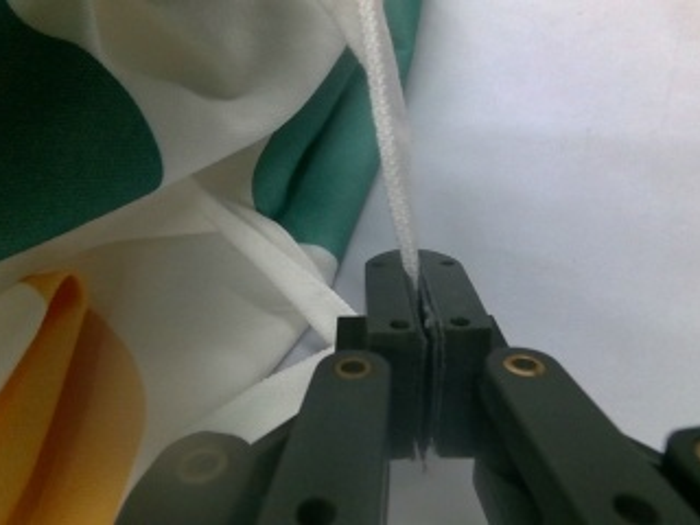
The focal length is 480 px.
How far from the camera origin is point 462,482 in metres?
0.12

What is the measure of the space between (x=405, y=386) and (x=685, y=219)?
11.5cm

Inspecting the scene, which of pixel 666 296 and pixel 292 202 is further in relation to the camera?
pixel 292 202

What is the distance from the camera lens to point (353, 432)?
0.06 m

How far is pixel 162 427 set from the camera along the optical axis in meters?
0.13

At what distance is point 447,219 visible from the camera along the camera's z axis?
0.16m

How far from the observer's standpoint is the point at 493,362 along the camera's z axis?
0.235ft

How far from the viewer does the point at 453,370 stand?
0.08 m

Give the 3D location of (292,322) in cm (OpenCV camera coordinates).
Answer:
(-1.7, 1.8, 14.3)

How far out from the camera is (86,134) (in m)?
0.11

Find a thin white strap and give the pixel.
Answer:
[386, 143]

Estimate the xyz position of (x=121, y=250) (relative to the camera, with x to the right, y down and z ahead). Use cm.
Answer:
(-7.3, -0.4, 15.4)

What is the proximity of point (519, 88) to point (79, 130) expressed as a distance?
14.9cm

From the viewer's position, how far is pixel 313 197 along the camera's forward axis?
156 mm

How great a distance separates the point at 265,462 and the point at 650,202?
14.2 centimetres

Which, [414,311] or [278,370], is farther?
[278,370]

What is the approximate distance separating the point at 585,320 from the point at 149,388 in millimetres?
128

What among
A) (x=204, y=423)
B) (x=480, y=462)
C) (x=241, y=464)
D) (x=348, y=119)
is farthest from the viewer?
(x=348, y=119)
